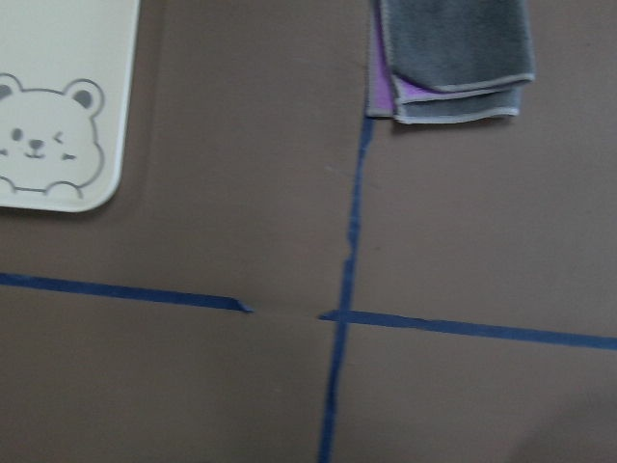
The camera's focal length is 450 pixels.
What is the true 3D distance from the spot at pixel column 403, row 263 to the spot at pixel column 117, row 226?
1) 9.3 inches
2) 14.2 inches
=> 1
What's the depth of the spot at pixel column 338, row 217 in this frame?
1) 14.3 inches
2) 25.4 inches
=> 1
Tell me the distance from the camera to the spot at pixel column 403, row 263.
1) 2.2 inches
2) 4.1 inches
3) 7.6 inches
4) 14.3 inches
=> 4
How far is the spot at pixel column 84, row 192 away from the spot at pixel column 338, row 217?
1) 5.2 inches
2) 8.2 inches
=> 2
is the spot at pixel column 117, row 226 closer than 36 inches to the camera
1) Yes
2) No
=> 1
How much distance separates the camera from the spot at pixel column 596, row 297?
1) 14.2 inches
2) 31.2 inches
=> 1
